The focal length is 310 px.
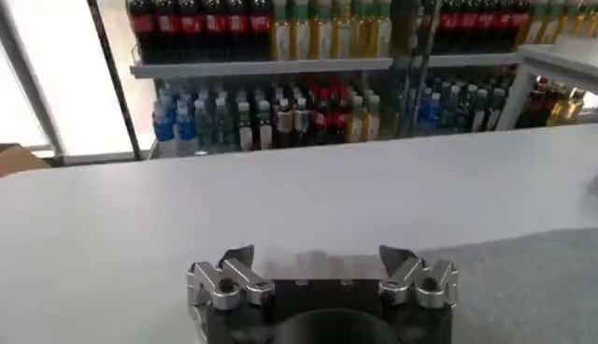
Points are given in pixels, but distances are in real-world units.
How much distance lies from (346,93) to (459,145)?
2.689ft

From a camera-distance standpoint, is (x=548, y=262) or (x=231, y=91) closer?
(x=548, y=262)

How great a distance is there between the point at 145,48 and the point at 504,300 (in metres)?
1.11

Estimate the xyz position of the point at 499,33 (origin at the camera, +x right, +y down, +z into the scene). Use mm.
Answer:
(768, -549, 1176)

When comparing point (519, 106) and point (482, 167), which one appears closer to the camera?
point (482, 167)

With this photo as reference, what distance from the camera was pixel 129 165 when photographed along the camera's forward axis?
13.58 inches

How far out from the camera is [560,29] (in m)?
1.21

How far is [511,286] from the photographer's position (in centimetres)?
22.0

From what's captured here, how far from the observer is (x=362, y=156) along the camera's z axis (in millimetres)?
371

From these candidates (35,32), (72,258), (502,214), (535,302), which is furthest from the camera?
(35,32)

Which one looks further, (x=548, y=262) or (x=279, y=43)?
(x=279, y=43)

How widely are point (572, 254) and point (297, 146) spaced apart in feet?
3.35

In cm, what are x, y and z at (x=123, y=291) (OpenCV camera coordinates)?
(-12.1, 7.9, 21.1)

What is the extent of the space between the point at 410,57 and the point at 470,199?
87.5 cm

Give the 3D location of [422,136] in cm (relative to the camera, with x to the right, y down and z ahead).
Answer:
(52.1, -16.9, 130.4)

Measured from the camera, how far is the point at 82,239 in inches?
9.88

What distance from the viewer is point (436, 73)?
1.39 metres

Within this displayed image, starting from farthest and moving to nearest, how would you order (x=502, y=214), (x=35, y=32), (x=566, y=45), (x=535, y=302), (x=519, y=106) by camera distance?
(x=35, y=32)
(x=519, y=106)
(x=566, y=45)
(x=502, y=214)
(x=535, y=302)

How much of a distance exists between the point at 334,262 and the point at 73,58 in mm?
1794

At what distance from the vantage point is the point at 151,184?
0.32 metres

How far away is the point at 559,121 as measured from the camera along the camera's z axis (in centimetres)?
142.2

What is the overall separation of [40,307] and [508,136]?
1.744 feet

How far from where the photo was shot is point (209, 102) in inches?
43.36
